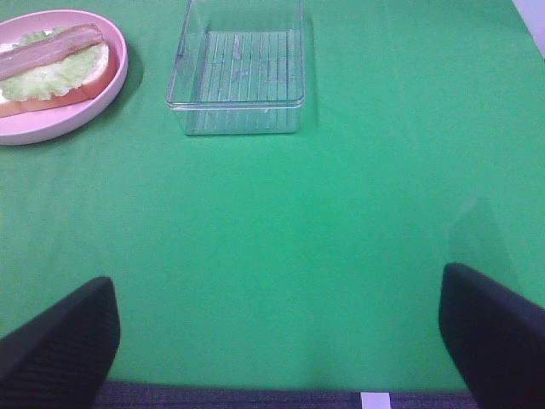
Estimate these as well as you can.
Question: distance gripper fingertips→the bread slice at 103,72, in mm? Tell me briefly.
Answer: The gap from the gripper tips to the bread slice at 103,72 is around 419 mm.

